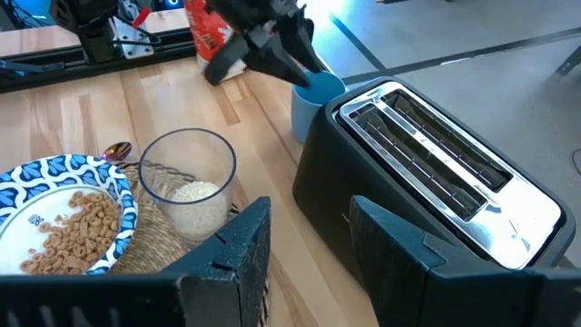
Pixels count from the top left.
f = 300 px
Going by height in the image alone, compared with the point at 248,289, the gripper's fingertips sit higher.
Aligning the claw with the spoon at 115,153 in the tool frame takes 25.9 centimeters left and 8.0 centimeters down.
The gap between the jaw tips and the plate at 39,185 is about 41.4 centimeters.
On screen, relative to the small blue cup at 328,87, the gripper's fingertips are lower.
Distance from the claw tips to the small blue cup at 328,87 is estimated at 37.1 centimeters.
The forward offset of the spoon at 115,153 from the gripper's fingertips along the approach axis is 30.0 centimeters.
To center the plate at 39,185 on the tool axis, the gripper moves 32.5 centimeters left and 10.0 centimeters down.
